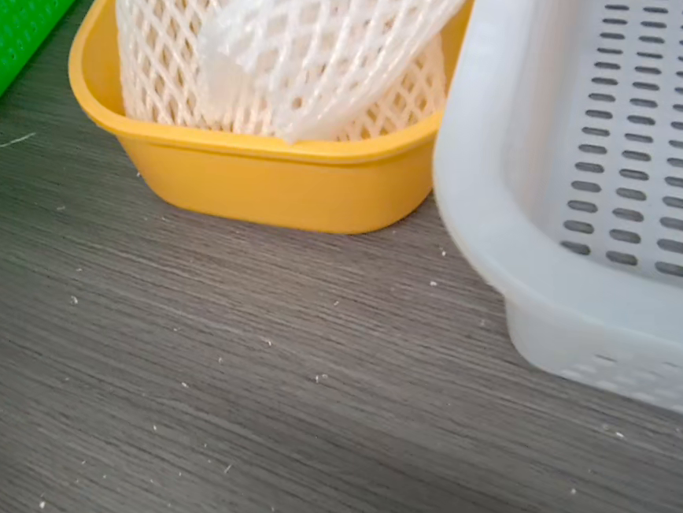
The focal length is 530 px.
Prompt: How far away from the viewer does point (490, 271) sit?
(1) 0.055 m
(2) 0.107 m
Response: 2

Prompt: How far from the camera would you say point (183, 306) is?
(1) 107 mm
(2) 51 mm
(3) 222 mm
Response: 3

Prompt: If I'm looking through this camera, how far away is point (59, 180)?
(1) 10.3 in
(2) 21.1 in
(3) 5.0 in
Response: 1

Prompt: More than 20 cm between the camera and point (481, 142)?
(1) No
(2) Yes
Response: 1

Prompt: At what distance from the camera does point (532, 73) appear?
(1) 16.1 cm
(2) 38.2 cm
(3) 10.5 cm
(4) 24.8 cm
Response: 1

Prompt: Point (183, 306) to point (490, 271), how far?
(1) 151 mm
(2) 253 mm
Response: 1

